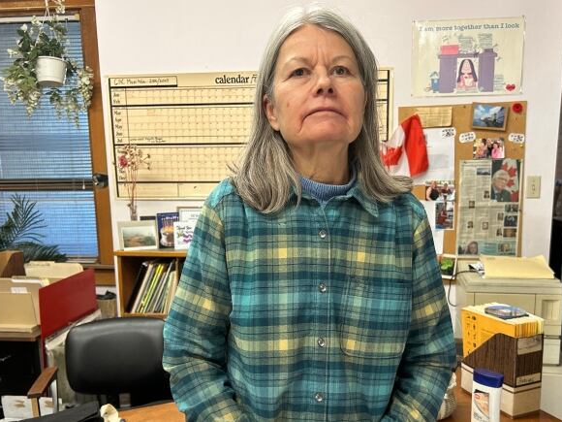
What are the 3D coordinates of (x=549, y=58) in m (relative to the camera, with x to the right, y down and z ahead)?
(1.45, -0.82, 2.20)

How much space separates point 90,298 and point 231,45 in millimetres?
1722

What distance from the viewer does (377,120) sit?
100 centimetres

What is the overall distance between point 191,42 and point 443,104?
60.0 inches

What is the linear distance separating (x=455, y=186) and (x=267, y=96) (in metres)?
1.79

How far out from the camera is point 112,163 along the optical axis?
2748 millimetres

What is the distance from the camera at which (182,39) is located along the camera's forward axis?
2588mm

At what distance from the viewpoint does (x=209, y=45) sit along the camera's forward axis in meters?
2.57

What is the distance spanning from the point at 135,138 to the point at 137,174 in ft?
0.73

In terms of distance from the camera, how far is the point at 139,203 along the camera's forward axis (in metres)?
2.77

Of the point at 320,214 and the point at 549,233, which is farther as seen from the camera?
the point at 549,233

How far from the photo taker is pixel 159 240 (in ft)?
8.47

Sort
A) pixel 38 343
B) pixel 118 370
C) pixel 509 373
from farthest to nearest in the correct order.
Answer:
1. pixel 38 343
2. pixel 118 370
3. pixel 509 373

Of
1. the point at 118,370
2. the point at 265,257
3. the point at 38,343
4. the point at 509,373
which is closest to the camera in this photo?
the point at 265,257

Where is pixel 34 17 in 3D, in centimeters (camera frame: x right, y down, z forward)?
(-147, -115, 264)

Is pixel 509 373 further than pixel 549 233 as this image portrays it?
No

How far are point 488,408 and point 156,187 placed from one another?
2178 mm

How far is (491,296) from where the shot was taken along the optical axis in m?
1.79

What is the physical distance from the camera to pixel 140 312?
256cm

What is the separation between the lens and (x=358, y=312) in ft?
2.88

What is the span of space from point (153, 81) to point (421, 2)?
5.32ft

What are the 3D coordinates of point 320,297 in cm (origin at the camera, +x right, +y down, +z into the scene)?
(8, 18, 88)
